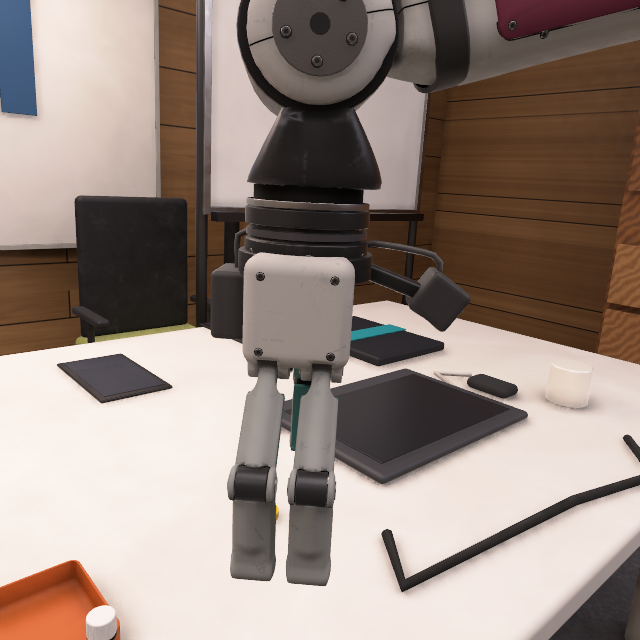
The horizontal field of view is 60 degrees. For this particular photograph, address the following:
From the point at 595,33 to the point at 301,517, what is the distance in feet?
0.842

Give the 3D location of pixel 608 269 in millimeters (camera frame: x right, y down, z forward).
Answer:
(1744, -305, 3379)

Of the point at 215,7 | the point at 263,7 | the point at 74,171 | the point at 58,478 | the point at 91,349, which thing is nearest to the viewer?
the point at 263,7

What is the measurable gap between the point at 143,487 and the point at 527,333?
134.89 inches

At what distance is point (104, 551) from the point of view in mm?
698

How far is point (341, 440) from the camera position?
0.989m

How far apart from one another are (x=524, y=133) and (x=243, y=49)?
12.655ft

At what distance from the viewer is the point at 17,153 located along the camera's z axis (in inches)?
89.62

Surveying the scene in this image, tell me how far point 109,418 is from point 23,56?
6.050 ft

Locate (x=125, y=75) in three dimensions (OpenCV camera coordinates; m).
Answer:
(-0.867, -1.089, 2.490)

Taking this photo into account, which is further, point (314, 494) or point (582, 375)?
point (582, 375)

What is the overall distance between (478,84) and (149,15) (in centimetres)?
233.0

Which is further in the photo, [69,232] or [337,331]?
[69,232]

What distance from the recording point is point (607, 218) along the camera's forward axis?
334.8cm

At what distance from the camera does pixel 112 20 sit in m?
2.406

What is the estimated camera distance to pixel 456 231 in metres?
4.151

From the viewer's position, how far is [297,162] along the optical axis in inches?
9.89

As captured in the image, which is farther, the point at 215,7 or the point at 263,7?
the point at 215,7

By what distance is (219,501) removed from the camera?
2.688ft

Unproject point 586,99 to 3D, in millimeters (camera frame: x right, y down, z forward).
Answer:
(1601, -1325, 3357)

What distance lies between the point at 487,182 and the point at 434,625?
3700 mm

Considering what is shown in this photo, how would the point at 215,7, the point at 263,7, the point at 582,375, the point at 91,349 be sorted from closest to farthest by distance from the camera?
the point at 263,7 < the point at 582,375 < the point at 91,349 < the point at 215,7

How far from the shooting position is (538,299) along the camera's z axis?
147.02 inches
